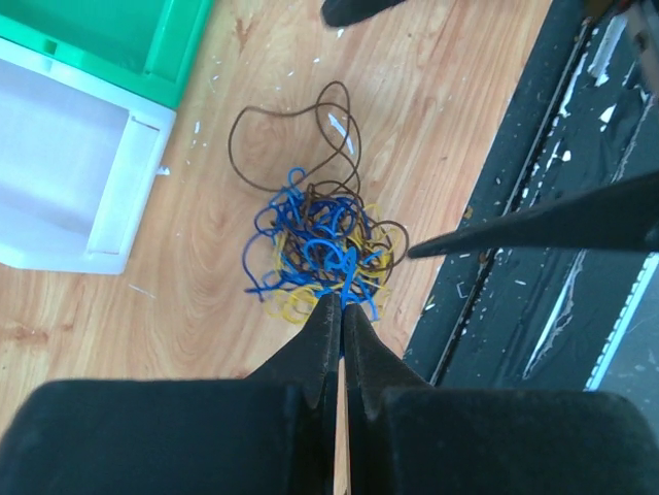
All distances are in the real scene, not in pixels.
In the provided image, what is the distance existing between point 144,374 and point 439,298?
0.806 ft

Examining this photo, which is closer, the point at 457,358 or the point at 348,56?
the point at 348,56

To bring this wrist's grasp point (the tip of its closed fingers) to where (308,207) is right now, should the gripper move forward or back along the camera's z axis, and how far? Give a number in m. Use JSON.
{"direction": "forward", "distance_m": 0.177}

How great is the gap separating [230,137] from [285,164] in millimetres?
45

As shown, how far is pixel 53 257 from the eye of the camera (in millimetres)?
278

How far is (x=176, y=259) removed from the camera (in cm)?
34.6

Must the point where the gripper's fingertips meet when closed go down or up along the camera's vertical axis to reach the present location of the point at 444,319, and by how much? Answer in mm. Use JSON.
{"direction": "down", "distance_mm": 39}

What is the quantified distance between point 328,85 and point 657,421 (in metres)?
0.394

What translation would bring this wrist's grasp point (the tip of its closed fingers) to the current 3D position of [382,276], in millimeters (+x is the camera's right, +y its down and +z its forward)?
(37, 3, 197)

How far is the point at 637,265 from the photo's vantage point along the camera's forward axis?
349 mm

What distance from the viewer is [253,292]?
35.0 cm

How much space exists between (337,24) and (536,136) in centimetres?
24.8

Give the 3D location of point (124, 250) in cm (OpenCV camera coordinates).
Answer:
(-14.2, 0.2, 31.1)

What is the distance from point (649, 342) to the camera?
360 millimetres

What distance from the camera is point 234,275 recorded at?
1.143 ft

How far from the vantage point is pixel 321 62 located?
0.327 meters

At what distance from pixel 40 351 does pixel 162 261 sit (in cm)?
12.2

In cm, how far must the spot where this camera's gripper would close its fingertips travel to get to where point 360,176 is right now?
20.5

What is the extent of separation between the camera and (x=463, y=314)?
36.2cm

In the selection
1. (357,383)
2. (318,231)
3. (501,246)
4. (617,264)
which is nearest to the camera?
(357,383)

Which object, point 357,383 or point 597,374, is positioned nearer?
point 357,383

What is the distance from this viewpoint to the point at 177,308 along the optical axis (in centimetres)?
35.1

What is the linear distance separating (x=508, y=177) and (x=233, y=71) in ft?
0.736

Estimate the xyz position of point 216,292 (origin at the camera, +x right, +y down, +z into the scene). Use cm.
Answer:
(-8.8, 3.5, 35.0)

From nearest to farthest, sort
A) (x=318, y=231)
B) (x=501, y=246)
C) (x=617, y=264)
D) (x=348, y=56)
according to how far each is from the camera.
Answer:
1. (x=501, y=246)
2. (x=318, y=231)
3. (x=348, y=56)
4. (x=617, y=264)

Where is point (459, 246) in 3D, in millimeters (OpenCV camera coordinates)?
(38, 0, 130)

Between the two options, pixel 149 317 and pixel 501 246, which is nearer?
pixel 501 246
